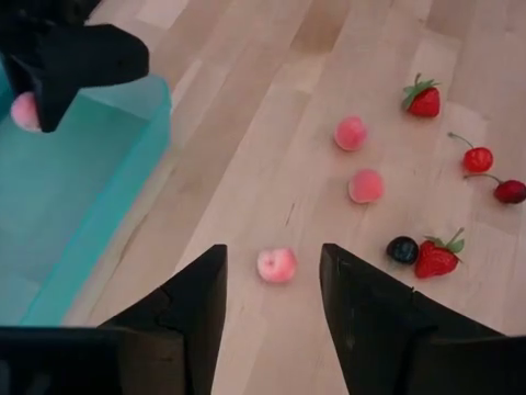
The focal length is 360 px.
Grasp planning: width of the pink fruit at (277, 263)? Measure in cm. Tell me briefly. Close to 3.3 centimetres.
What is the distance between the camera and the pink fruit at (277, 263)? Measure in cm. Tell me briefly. 29.4 centimetres from the camera.
